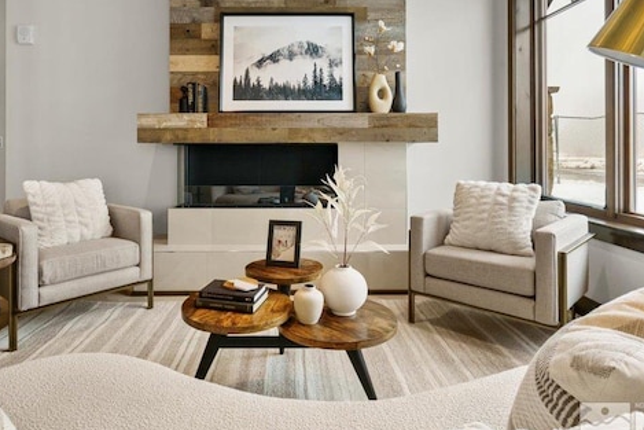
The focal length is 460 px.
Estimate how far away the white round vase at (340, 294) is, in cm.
190.3
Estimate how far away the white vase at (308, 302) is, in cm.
183.2
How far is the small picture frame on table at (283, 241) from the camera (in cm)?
238.7
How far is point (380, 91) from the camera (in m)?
3.576
